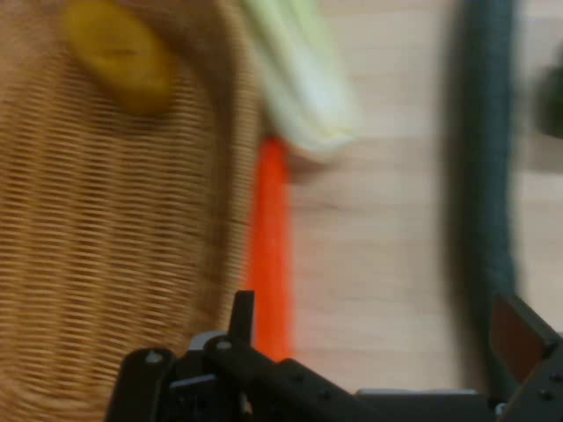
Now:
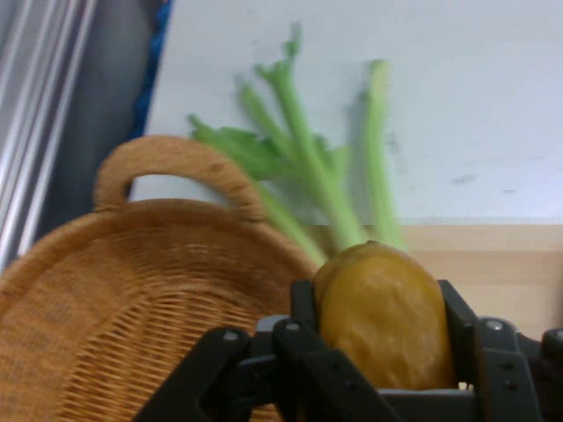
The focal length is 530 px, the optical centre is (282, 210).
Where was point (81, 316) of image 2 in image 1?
[18, 63]
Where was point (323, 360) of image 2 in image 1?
on the gripper
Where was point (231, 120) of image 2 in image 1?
out of view
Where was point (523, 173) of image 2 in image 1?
out of view
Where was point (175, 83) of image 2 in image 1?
out of view
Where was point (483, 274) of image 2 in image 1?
[399, 13]
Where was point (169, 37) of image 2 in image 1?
out of view
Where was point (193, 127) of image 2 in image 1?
out of view
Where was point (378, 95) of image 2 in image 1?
out of view
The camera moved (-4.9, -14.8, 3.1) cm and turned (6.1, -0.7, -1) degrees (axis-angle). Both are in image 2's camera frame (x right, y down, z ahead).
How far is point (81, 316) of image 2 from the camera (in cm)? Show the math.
Same point in image 1: (18, 63)
Lens distortion: small
Without the rotation = (18, 63) rotated by (-6.1, 0.7, 1) degrees = (34, 119)
Disparity in y = 119 - 316 = -197 px
Pixels from centre = 119 - 210 = -91 px
Depth = (focal length * move down - pixels from centre * move ahead) / disparity = (530 * (-14.8) - (-91) * 3.1) / (-197) = (-7844 - (-282.1)) / (-197) = -7561.9 / (-197) = 38.4 cm
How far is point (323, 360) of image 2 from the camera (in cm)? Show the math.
Same point in image 1: it moves with the camera, so can't triangulate
Depth ~ 11.1 cm
